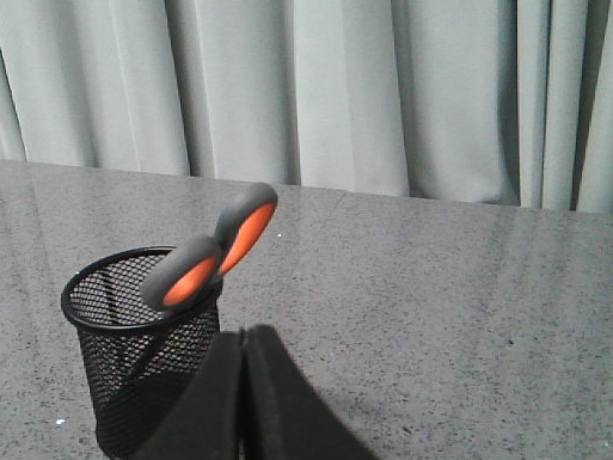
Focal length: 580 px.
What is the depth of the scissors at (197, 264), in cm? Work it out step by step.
Real size ~ 7.2 cm
Edges: (149, 306), (276, 197)
Size in the image = sqrt((276 - 149)**2 + (306 - 197)**2) = 167 px
Distance = focal length * real size / size in the image = 580 * 7.2 / 167 = 25.0 cm
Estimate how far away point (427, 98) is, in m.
0.65
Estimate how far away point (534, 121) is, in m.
0.59
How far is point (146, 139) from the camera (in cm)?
76.4
